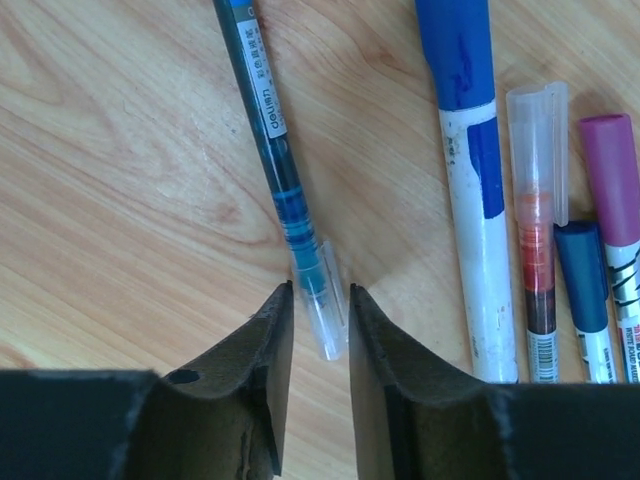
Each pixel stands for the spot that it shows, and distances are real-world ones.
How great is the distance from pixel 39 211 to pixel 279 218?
0.081m

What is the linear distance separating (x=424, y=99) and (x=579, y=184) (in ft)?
0.186

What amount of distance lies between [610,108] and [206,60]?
0.115 meters

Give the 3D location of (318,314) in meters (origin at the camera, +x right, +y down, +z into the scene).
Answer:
(-0.001, 0.026, 0.152)

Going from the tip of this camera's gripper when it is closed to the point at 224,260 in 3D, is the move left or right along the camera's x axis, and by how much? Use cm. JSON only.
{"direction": "left", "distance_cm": 3.4}

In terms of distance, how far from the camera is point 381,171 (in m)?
0.133

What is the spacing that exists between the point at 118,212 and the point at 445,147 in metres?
0.105

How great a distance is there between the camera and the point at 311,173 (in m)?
0.134

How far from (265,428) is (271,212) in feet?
0.243

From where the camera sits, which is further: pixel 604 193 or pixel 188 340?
pixel 188 340

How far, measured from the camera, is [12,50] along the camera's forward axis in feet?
0.398

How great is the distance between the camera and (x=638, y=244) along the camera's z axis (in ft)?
0.427

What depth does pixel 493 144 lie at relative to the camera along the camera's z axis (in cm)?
11.4

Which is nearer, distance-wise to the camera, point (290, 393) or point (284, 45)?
point (284, 45)

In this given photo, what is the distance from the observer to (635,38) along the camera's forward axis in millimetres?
113

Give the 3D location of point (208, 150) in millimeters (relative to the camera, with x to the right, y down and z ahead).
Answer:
(-34, -27, 132)

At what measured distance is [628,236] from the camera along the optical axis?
129mm

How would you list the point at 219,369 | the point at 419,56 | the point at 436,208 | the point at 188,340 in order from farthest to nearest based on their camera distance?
the point at 188,340 → the point at 436,208 → the point at 419,56 → the point at 219,369

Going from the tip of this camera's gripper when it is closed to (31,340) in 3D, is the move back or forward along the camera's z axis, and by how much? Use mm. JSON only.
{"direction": "forward", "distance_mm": 21}

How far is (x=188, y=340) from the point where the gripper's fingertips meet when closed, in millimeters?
58

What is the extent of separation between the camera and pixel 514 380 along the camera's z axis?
0.151m

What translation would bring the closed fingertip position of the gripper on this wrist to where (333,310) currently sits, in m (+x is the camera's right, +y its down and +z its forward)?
(0.004, 0.006, 0.004)

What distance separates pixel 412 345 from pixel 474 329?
0.061 metres

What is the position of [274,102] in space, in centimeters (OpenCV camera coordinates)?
(-1.2, -3.7, 11.8)

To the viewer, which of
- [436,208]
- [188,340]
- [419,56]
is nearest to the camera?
[419,56]

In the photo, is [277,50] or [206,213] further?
[206,213]

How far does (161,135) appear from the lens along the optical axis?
13.1 cm
